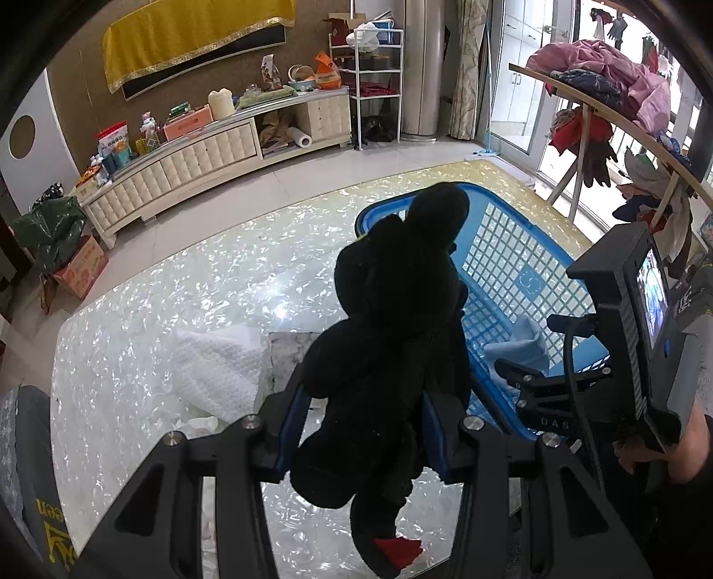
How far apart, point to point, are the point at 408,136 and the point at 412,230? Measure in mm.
1875 millimeters
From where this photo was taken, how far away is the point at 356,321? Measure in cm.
10.3 centimeters
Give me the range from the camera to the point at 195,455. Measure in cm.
6.4 centimeters
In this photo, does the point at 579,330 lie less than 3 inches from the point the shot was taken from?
no
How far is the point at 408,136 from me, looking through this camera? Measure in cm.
159.4 centimeters
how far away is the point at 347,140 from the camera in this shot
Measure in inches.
58.8 inches
